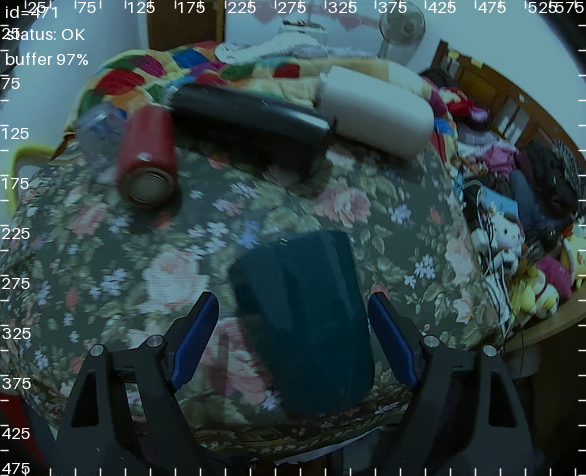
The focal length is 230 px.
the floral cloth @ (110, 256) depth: 153 mm
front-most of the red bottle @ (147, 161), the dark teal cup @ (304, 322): The dark teal cup
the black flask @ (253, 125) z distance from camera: 183 mm
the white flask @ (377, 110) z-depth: 203 mm
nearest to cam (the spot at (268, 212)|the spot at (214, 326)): The spot at (214, 326)
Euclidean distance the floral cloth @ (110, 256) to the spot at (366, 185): 262 mm
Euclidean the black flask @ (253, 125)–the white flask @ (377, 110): 133 mm
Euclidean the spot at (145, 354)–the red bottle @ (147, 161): 142 mm
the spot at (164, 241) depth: 167 mm
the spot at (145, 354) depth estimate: 59 mm
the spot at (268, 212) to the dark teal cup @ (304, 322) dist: 115 mm
